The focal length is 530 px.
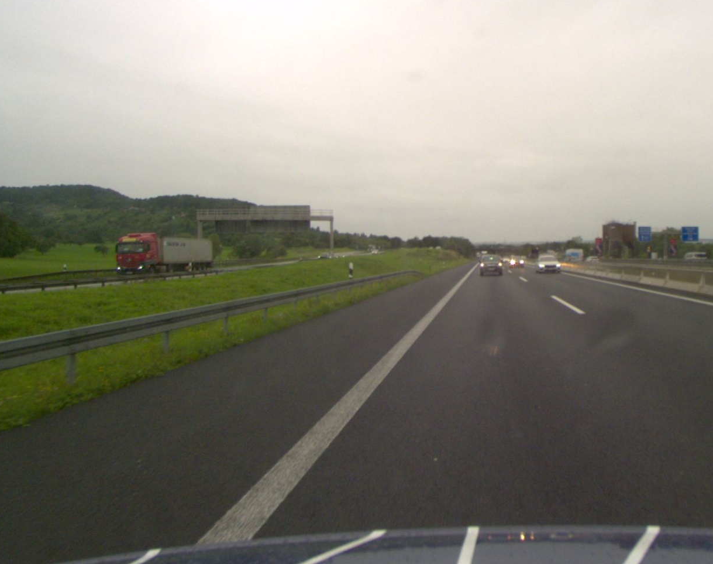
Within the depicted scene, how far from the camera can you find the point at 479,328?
11901 millimetres

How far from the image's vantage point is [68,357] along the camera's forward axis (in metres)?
7.58

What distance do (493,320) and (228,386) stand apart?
744cm

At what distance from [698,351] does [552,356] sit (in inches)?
96.6

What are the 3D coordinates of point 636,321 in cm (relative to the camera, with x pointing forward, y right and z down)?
(1121, 649, 95)

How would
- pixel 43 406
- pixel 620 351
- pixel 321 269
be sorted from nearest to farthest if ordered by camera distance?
pixel 43 406 < pixel 620 351 < pixel 321 269

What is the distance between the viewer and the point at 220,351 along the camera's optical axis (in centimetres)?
1052

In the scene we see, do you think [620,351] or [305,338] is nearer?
[620,351]

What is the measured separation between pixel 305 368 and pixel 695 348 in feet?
21.1

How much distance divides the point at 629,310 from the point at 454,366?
26.4ft

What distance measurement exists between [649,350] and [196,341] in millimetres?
8756

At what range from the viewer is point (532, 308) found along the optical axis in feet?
50.7

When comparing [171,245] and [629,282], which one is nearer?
[629,282]

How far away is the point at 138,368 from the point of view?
8.87 m

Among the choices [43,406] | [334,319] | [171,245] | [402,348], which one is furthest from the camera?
[171,245]

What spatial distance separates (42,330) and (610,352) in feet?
36.9

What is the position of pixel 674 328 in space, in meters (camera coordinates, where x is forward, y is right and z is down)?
(10.03, 6.72, 0.99)

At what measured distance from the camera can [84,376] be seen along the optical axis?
28.4 feet

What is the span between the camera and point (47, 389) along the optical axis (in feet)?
26.1

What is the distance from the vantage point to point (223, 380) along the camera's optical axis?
8319 mm

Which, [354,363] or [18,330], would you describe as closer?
[354,363]

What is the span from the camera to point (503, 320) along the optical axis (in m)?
12.9

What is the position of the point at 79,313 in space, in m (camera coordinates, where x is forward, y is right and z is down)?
(14.33, -6.16, 0.69)
